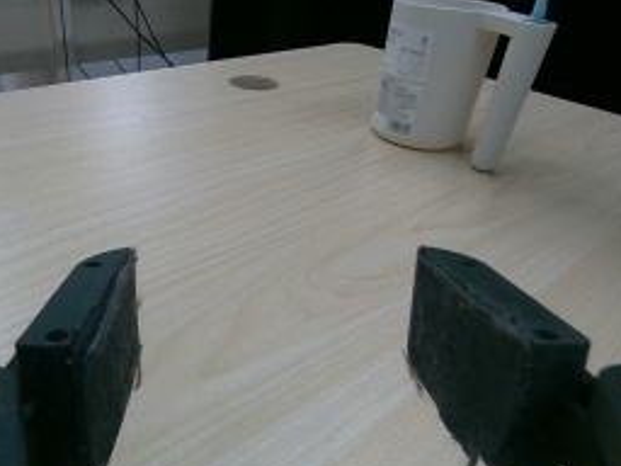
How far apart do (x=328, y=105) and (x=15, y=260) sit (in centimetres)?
31.8

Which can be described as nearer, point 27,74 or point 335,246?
point 335,246

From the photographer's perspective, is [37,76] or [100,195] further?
[37,76]

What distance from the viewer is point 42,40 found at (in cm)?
144.3

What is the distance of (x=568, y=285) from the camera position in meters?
0.278

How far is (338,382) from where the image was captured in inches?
7.75

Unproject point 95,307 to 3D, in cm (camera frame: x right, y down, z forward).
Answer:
(-3.2, 1.1, 7.5)

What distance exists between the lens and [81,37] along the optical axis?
151.8 centimetres

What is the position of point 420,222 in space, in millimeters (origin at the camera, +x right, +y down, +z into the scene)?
(61, -6, 313)

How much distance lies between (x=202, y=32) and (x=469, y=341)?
190.7 cm

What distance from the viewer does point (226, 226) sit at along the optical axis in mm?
277

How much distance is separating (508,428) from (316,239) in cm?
20.7

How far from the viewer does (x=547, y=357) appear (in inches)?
2.82

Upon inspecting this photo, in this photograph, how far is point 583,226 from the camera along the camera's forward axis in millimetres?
336

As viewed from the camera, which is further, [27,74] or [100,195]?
[27,74]

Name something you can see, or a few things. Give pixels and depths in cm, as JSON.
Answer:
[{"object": "mug", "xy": [430, 69], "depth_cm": 37.2}]

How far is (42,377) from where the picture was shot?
2.54 inches

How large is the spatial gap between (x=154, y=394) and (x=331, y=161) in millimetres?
229
